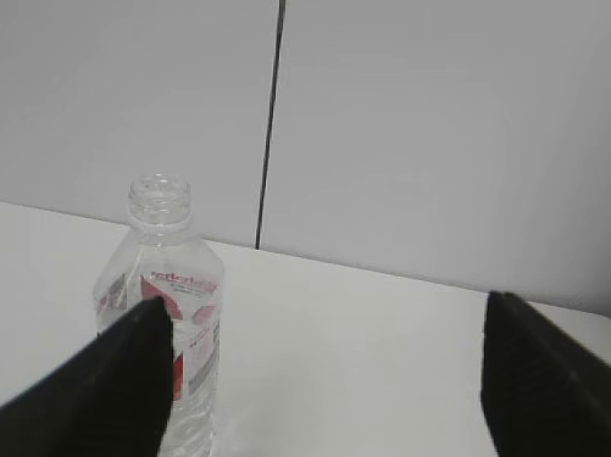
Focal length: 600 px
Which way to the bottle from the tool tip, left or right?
left
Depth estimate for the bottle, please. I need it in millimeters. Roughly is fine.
300mm
